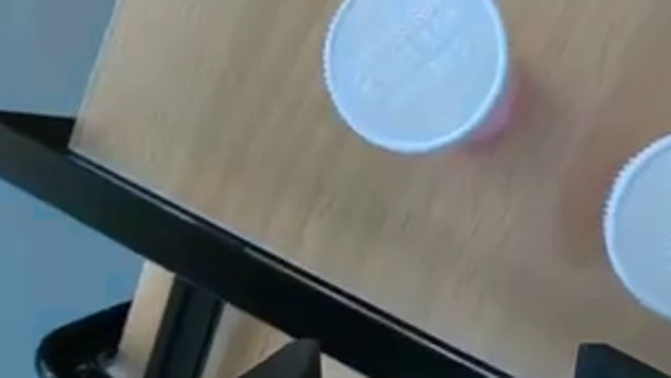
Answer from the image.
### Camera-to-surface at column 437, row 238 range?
~16.3 cm

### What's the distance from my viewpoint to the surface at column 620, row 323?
~15.1 cm

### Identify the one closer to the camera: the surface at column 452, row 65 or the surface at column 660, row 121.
the surface at column 452, row 65

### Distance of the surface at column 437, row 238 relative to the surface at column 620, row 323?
~4.4 cm

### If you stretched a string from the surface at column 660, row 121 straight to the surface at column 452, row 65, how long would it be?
~7.0 cm

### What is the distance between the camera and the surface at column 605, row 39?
~14.9 cm

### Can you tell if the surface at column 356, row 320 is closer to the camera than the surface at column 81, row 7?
yes

